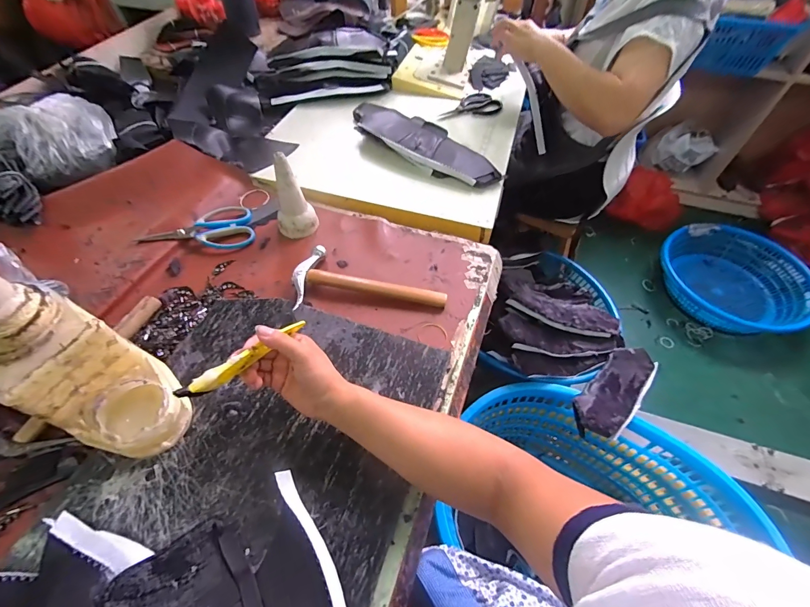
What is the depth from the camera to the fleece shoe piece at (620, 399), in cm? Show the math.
Edges: (648, 353), (580, 436)
Real span parallel to the image plane ~ 23.6 cm
Span in pixels = sqrt((648 - 580)**2 + (436 - 353)**2) = 107 px
Focal length ~ 360 px
Distance from the camera = focal length * real span / span in pixels = 360 * 23.6 / 107 = 79.4 cm
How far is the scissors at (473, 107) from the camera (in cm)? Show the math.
Edges: (438, 115), (501, 109)
Real span parallel to the image plane ~ 15.7 cm
Span in pixels = sqrt((501 - 438)**2 + (115 - 109)**2) = 63 px
Distance from the camera = focal length * real span / span in pixels = 360 * 15.7 / 63 = 89.7 cm
